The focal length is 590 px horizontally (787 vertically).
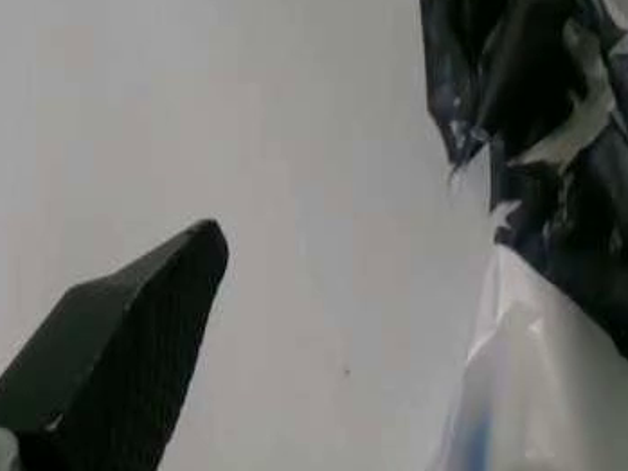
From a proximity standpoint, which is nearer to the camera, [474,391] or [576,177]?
[576,177]

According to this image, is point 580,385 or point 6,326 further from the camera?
point 6,326

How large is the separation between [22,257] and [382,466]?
279mm

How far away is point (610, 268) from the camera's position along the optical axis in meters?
0.152

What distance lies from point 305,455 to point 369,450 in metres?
0.038

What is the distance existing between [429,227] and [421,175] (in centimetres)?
1.5

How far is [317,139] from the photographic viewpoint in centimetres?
24.2

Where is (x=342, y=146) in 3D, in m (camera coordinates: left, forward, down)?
(-0.012, 0.234, -0.026)

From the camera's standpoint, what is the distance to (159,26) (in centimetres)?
29.5

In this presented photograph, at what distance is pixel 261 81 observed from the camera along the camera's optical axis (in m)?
0.257

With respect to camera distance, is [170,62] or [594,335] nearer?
[594,335]

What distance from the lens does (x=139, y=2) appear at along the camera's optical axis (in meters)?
0.301

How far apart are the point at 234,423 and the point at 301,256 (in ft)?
0.274

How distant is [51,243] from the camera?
385mm

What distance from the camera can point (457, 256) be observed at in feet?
0.680

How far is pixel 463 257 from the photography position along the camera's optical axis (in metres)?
0.206

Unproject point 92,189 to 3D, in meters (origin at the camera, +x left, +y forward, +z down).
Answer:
(0.122, 0.349, -0.019)

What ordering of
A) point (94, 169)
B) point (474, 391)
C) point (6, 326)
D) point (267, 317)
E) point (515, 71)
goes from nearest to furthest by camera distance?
point (515, 71), point (474, 391), point (267, 317), point (94, 169), point (6, 326)

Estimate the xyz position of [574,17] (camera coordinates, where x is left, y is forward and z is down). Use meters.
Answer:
(-0.068, 0.145, -0.043)

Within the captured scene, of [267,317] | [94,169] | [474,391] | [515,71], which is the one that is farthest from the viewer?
[94,169]

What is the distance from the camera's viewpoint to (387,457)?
24.1cm

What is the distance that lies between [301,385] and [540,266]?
0.133m

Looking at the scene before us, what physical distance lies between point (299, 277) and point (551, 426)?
0.124m
